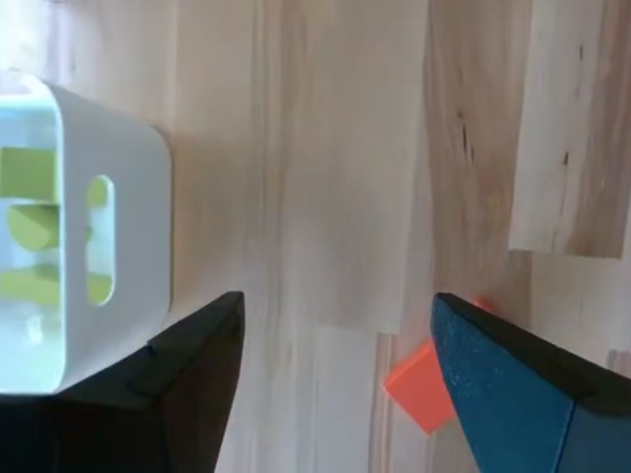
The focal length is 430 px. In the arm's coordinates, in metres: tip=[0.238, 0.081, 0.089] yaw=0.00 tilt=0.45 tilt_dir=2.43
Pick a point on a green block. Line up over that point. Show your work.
Green block: at (24, 283)
Spot straight below the gripper: (402, 266)
Offset right in the image ≈ -0.212 m
Offset up in the image ≈ -0.014 m
Image right, in the arm's axes = (cos(yaw), sin(yaw)) = (cos(0.00), sin(0.00)) = (1.000, 0.000)
Image up, in the arm's axes = (-sin(yaw), cos(yaw)) = (0.000, 1.000)
Move = offset right · image right + offset up · image up = -0.212 · (1.000, 0.000) + (-0.014) · (0.000, 1.000) = (-0.212, -0.014) m
Target = tip + move = (0.238, 0.081) + (-0.212, -0.014) = (0.026, 0.067) m
Length of the move = √((-0.212)² + (-0.014)²) = 0.212 m
Lined up before moving (within 0.02 m)? 0.212 ≥ 0.02, so no
